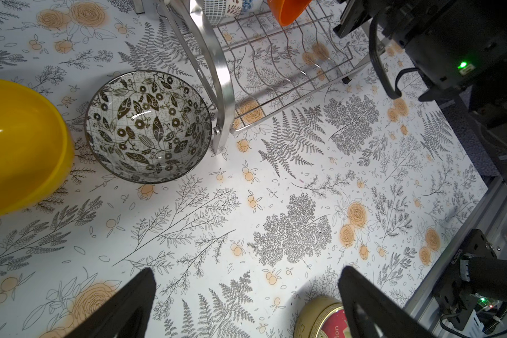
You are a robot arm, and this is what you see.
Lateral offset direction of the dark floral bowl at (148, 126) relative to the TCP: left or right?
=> Left.
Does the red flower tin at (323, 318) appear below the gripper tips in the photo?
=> Yes.
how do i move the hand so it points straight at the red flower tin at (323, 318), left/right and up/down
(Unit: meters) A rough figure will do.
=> Right: 0.09 m, down: 0.16 m.
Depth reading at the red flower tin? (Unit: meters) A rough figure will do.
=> Approx. 0.22 m.
